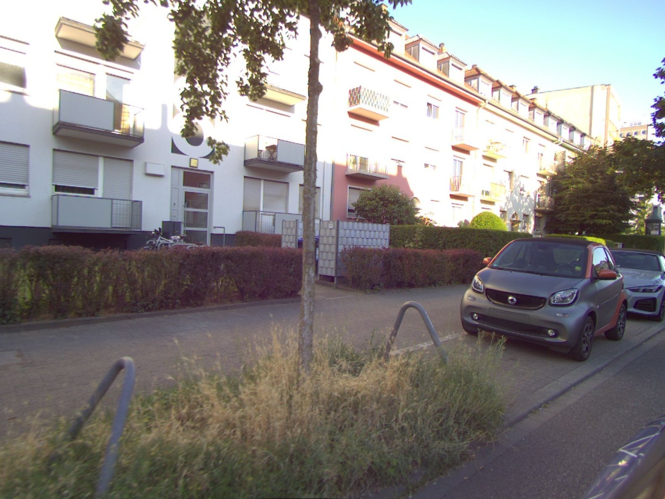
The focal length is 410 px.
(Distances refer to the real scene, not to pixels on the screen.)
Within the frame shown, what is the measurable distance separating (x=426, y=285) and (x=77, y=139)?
36.5ft

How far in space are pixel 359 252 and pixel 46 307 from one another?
6626mm

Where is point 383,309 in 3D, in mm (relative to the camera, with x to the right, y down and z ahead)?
(981, 1104, 8076)

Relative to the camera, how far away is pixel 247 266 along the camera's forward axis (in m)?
7.48

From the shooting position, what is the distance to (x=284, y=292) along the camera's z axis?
8.85m

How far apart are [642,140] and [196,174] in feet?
51.6

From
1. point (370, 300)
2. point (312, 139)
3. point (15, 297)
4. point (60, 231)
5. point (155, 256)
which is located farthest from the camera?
point (60, 231)

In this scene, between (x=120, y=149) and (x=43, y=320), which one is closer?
(x=43, y=320)

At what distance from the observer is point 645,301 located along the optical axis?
8.71m

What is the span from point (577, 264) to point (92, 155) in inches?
511

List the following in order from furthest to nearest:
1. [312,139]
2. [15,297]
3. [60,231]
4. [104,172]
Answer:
1. [104,172]
2. [60,231]
3. [15,297]
4. [312,139]

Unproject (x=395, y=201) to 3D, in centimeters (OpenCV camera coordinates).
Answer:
(272, -200, 1819)

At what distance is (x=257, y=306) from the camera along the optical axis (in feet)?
24.7

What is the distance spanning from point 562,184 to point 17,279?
4027 centimetres

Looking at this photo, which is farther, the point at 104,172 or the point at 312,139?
the point at 104,172

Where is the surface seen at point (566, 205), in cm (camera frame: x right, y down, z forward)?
(1941, -358, 3601)

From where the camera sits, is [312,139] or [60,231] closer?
[312,139]

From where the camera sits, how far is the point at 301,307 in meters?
7.82

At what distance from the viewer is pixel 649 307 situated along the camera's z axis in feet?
28.5

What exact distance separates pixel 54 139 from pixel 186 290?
26.8ft

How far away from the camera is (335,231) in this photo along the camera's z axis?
425 inches

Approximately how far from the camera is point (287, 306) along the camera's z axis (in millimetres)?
7792

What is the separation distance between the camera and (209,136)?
3.75m
